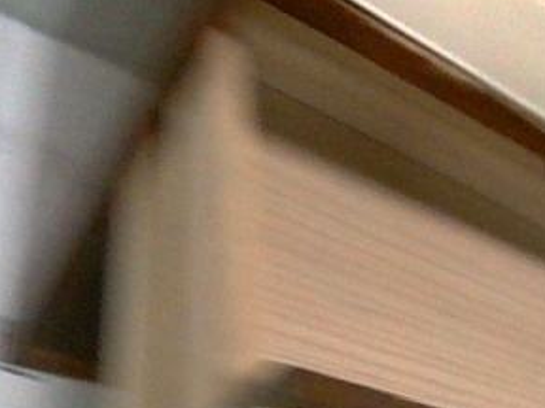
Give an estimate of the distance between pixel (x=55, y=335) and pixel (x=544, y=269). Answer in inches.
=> I get 9.8 inches.
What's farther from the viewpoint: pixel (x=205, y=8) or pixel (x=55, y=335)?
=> It would be pixel (x=55, y=335).
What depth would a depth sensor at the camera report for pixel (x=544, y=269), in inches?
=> Somewhere near 15.5 inches.
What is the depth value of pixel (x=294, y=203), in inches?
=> About 12.1 inches from the camera.
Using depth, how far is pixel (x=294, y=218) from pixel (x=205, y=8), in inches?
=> Straight line: 3.4 inches.
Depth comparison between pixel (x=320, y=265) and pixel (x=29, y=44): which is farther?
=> That would be pixel (x=29, y=44).
